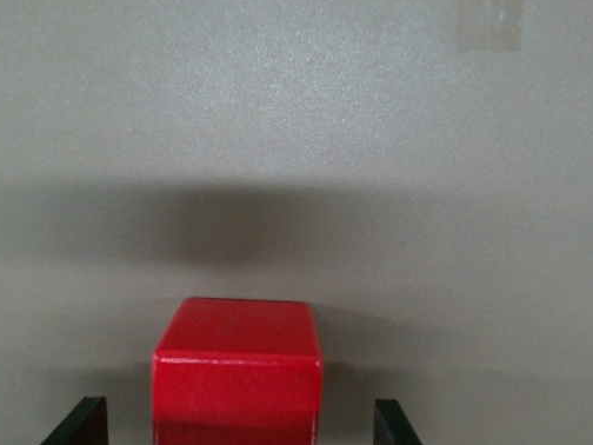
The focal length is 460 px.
Distance from camera: which is greater, pixel (180, 14) or pixel (400, 332)? -> pixel (400, 332)
Quick check: how far is pixel (400, 332) from pixel (537, 138), in inches? -> 3.5 in
How far back from the lens is pixel (567, 260), in inches? -> 7.1 in
what is distance of pixel (537, 138) to the camera
(in inches) -> 6.7 in
How far from the camera would you say pixel (478, 185) is, in inches? -> 6.8 in
Tell me the distance from the viewpoint to pixel (379, 147). (in inches) -> 6.6 in
